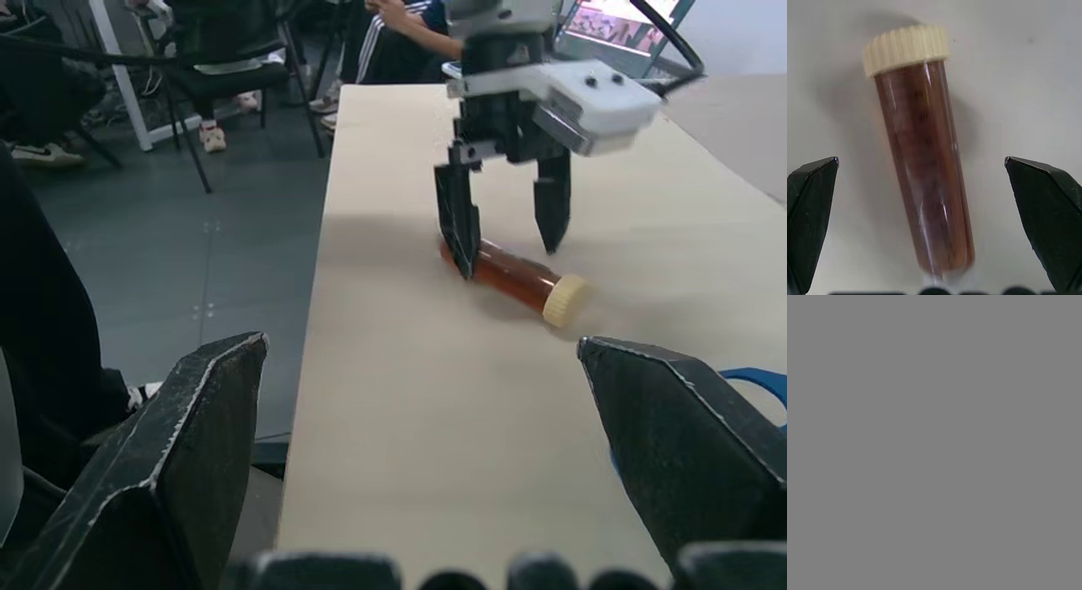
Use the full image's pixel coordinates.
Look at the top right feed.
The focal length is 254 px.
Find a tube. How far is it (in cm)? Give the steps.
Pixel: (923, 166)
Opposite edges: (902, 28), (934, 277)
Size in pixels = √((934 - 902)² + (277 - 28)²) = 251 px
Physical size ≈ 10.6 cm
Depth = focal length × physical size / size in pixels = 254 × 10.6 / 251 = 10.7 cm
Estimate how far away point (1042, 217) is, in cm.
7.9
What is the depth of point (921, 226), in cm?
11.1
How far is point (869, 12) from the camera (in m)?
0.109
